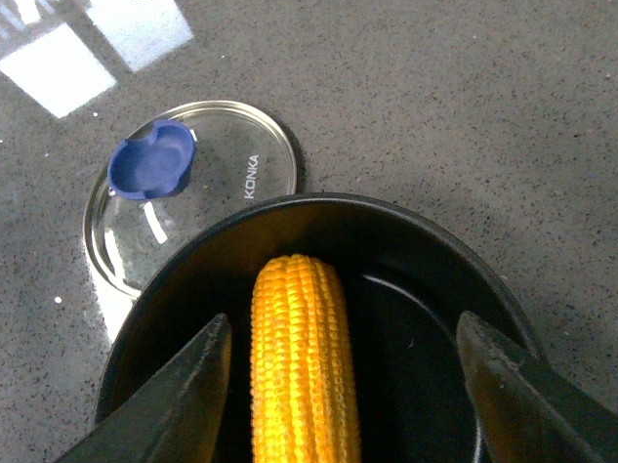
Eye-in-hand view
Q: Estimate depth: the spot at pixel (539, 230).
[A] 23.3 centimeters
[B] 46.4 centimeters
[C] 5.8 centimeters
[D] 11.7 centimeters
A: A
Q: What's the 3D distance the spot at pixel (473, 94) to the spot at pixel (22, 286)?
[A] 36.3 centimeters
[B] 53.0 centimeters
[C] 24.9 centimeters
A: A
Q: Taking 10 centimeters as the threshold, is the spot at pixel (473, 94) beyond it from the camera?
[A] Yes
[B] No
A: A
